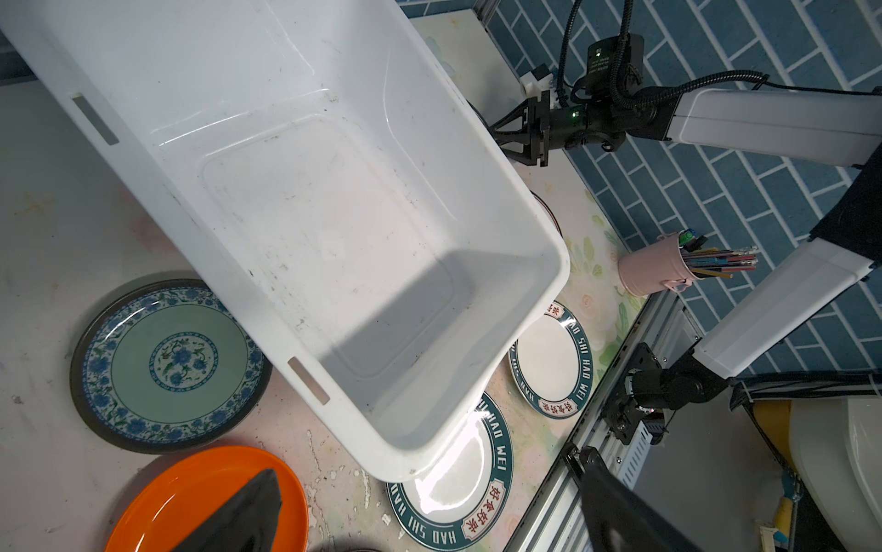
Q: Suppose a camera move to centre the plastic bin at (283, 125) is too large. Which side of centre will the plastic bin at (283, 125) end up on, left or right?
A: Right.
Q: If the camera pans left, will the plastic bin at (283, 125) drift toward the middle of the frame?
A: Yes.
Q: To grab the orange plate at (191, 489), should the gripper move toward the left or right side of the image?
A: Left.
